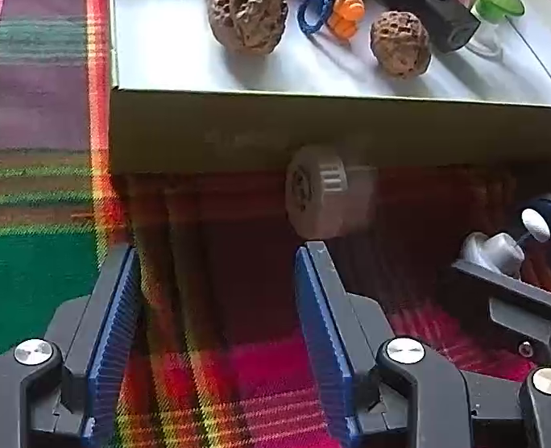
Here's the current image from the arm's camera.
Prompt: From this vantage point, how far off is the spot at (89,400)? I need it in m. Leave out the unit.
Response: 0.075

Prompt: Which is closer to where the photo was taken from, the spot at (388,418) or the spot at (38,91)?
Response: spot at (388,418)

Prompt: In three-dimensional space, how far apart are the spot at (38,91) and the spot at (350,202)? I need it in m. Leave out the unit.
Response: 0.106

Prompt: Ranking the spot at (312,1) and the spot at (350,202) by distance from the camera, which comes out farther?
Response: spot at (312,1)

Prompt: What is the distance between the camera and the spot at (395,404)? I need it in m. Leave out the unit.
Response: 0.077

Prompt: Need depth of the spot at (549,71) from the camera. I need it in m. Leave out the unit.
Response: 0.247

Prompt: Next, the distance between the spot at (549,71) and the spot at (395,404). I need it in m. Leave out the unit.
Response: 0.246

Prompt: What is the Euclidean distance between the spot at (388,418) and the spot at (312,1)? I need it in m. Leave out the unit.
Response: 0.180

